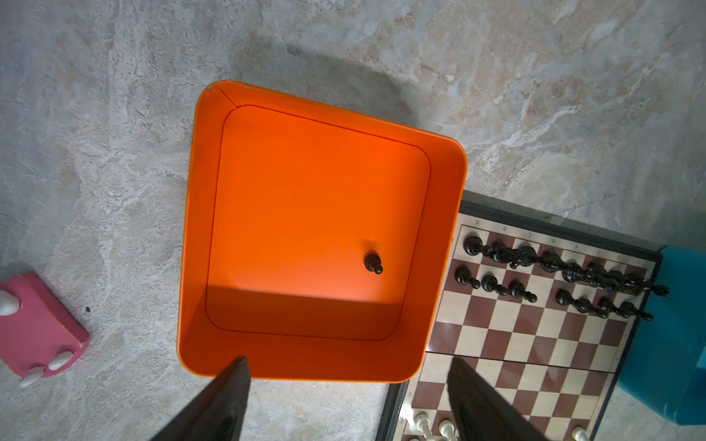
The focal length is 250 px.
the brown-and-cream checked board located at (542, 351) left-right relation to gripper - right
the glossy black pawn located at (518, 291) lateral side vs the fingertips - right
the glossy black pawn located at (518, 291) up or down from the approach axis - down
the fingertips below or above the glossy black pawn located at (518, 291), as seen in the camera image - below
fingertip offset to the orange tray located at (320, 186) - 2.2 cm to the left, 1.9 cm up and 14.9 cm forward
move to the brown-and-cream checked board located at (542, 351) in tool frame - 22.2 cm to the right, 15.4 cm down and 12.7 cm forward
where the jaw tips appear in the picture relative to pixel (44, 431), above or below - above
